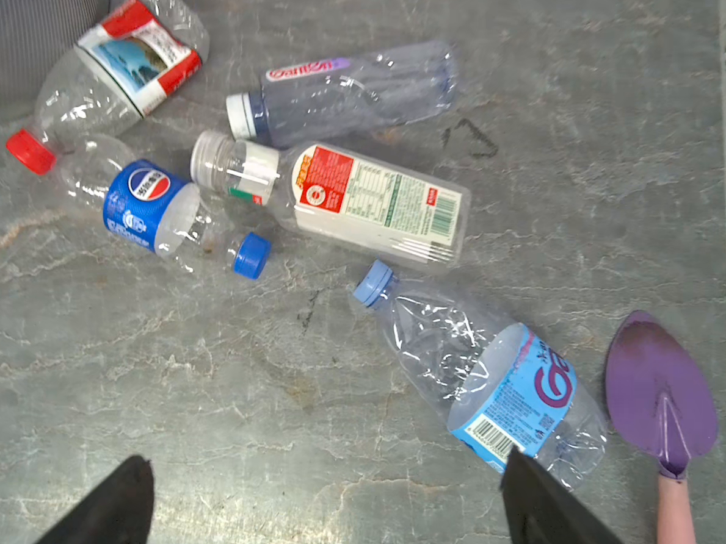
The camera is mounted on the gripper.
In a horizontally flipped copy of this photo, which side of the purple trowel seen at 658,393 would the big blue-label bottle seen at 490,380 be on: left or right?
right
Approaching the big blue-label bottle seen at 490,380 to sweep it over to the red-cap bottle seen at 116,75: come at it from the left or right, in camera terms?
right
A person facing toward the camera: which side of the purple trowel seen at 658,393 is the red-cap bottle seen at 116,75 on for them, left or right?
right
